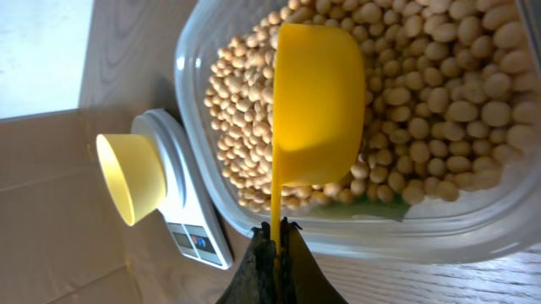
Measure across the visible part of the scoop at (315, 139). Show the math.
Actual span ≈ 3.1 cm
Opposite edges: (273, 138), (360, 141)
Span in the image = √((360 − 273)² + (141 − 138)²) = 87 px
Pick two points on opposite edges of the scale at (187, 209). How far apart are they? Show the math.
Actual span ≈ 21.8 cm
Opposite edges: (149, 110), (207, 264)
Span in the image = √((207 − 149)² + (264 − 110)²) = 165 px
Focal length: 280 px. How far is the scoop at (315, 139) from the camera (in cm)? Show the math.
Distance from the camera = focal length × actual span ÷ span in the image = 280 × 3.1 ÷ 87 = 10.0 cm
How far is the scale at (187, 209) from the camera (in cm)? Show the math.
Distance from the camera = focal length × actual span ÷ span in the image = 280 × 21.8 ÷ 165 = 37.0 cm
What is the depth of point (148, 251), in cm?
70.8
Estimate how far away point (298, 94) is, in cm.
9.1
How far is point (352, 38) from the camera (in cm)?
10.1
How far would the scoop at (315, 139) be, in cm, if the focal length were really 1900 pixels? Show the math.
Distance from the camera = focal length × actual span ÷ span in the image = 1900 × 3.1 ÷ 87 = 67.7 cm
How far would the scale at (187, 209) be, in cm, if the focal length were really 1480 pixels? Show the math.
Distance from the camera = focal length × actual span ÷ span in the image = 1480 × 21.8 ÷ 165 = 195.5 cm
